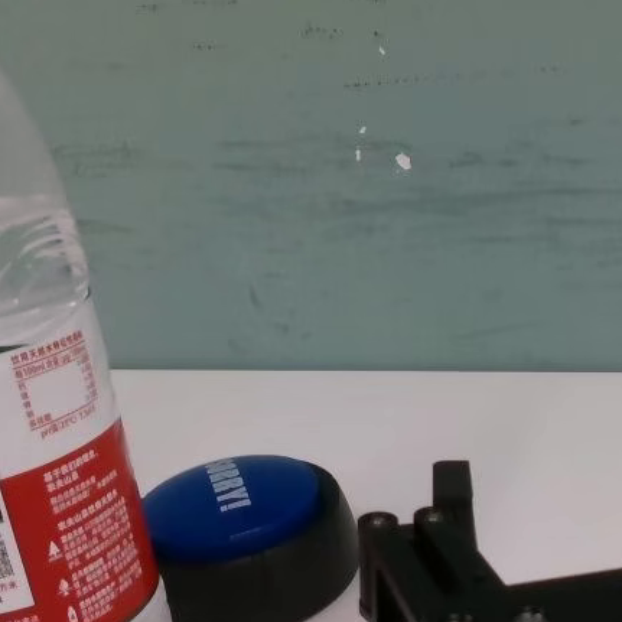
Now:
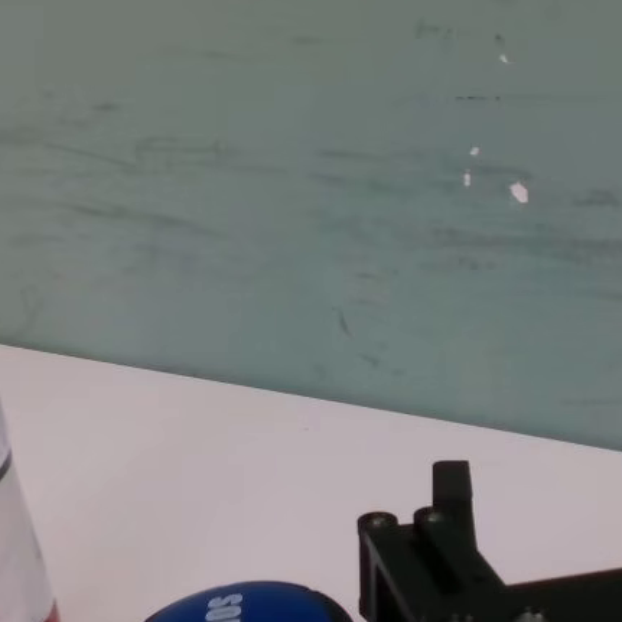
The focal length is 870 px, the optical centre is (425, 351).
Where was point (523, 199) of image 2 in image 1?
[406, 167]
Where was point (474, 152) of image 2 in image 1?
[362, 130]
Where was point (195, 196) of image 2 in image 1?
[104, 196]
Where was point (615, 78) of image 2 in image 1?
[472, 60]
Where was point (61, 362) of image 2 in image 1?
out of view
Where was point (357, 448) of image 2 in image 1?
[281, 397]
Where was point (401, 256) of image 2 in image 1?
[304, 228]
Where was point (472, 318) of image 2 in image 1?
[371, 275]
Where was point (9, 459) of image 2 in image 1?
[88, 290]
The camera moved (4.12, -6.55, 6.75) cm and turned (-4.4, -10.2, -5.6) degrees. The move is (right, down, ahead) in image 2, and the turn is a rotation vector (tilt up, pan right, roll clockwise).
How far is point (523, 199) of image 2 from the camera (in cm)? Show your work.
In image 1: (406, 167)
Lens distortion: small
Without the rotation = (406, 167) rotated by (4.4, 10.2, 5.6) degrees = (585, 99)
Disparity in y = 99 - 199 = -100 px
Pixels from centre = 99 - 351 = -252 px
Depth = (focal length * move down - pixels from centre * move ahead) / disparity = (870 * (-6.55) - (-252) * 6.75) / (-100) = (-5698.5 - (-1701)) / (-100) = -3997.5 / (-100) = 40.0 cm
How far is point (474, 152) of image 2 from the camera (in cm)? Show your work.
In image 1: (362, 130)
Lens distortion: small
Without the rotation = (362, 130) rotated by (4.4, 10.2, 5.6) degrees = (543, 58)
Disparity in y = 58 - 152 = -94 px
Pixels from centre = 58 - 351 = -293 px
Depth = (focal length * move down - pixels from centre * move ahead) / disparity = (870 * (-6.55) - (-293) * 6.75) / (-94) = (-5698.5 - (-1977.75)) / (-94) = -3720.75 / (-94) = 39.6 cm
